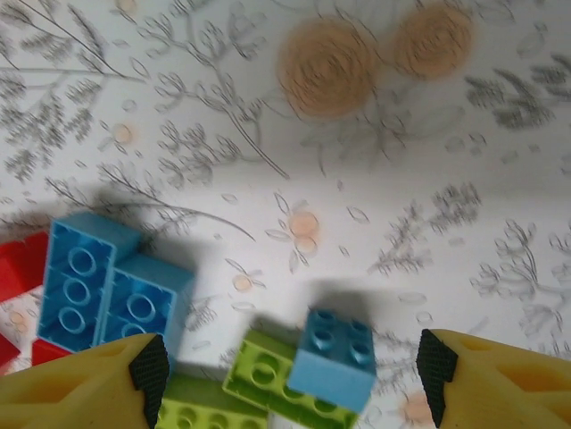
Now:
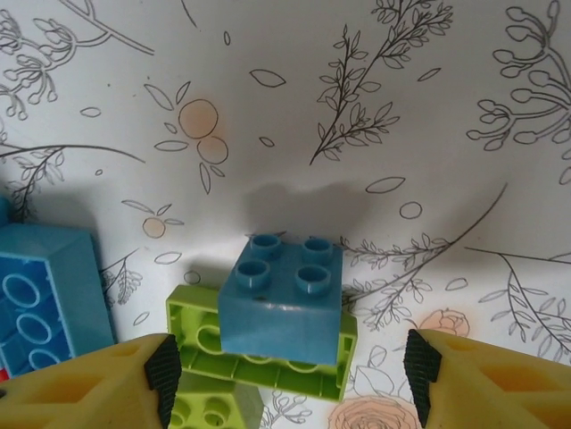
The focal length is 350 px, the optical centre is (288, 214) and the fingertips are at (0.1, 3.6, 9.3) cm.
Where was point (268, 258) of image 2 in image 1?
[329, 329]
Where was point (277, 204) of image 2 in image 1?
[337, 291]
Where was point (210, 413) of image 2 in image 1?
out of view
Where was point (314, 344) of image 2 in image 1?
[353, 397]
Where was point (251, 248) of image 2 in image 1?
[316, 319]
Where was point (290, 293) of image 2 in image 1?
[343, 357]
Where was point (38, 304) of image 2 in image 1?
[150, 321]
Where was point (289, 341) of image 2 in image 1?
[337, 391]
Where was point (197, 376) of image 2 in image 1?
[241, 401]
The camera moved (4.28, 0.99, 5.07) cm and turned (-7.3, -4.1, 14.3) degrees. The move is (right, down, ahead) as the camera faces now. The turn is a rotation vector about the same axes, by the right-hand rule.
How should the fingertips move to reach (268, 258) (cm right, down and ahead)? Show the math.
Same point in image 1: (329, 329)
Lens distortion: small
Without the rotation = (329, 329) rotated by (7.3, 4.1, -14.3) degrees = (374, 267)
Disparity in x = 374 - 268 = 106 px
Pixels from centre = 374 - 288 = 86 px
Depth = (focal length × move right - pixels from centre × move ahead) / disparity = (350 × 4.28 - 86 × 5.07) / 106 = (1498 - 436.02) / 106 = 1061.98 / 106 = 10.0 cm
Right of the camera = (x - centre x) × depth / focal length = (268 - 288) × 10.0 / 350 = -0.6 cm
Down from the camera = (y - centre y) × depth / focal length = (258 - 214) × 10.0 / 350 = 1.3 cm
From the fingertips = (right, down, depth) - fingertips = (-0.6, 1.3, 10.0) - (0.1, 3.6, 9.3) = (-0.7, -2.3, 0.7) cm
Is that point where the fingertips would close? no
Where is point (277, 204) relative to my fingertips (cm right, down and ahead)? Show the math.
Same point in image 1: (337, 291)
Lens distortion: small
Without the rotation = (337, 291) rotated by (7.3, 4.1, -14.3) degrees = (374, 229)
Disparity in x = 374 - 277 = 97 px
Pixels from centre = 374 - 288 = 86 px
Depth = (focal length × move right - pixels from centre × move ahead) / disparity = (350 × 4.28 - 86 × 5.07) / 97 = (1498 - 436.02) / 97 = 1061.98 / 97 = 10.9 cm
Right of the camera = (x - centre x) × depth / focal length = (277 - 288) × 10.9 / 350 = -0.3 cm
Down from the camera = (y - centre y) × depth / focal length = (204 - 214) × 10.9 / 350 = -0.3 cm
From the fingertips = (right, down, depth) - fingertips = (-0.3, -0.3, 10.9) - (0.1, 3.6, 9.3) = (-0.4, -3.9, 1.6) cm
Is that point where the fingertips would close? no
